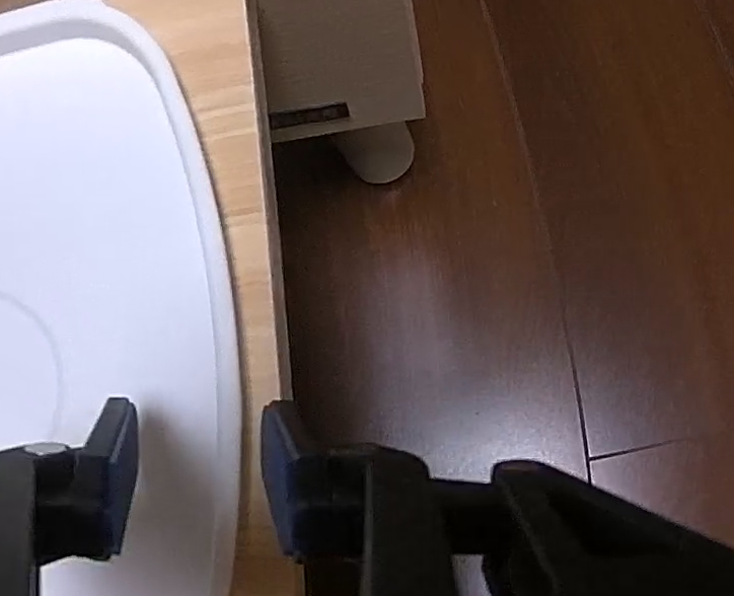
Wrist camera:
In this image, the depth of the spot at pixel <187, 543> is roughly 15.6 centimetres.
The spot at pixel <570, 105> sits 43.1 centimetres from the camera.
The spot at pixel <409, 257> is farther from the camera than the spot at pixel <560, 534> by 34.2 centimetres.
